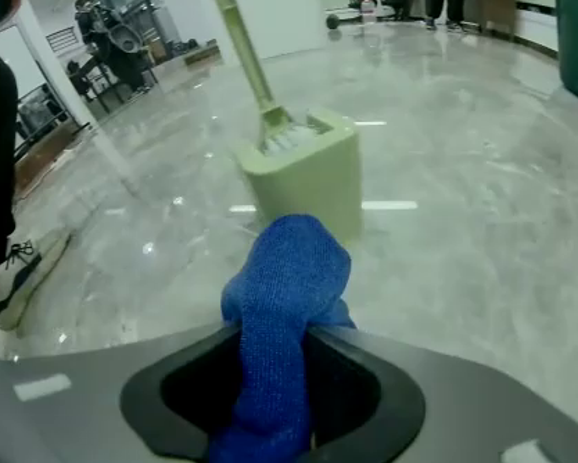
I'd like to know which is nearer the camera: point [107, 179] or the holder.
the holder
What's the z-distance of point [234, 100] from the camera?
approx. 0.622 m
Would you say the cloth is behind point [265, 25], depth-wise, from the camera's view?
no
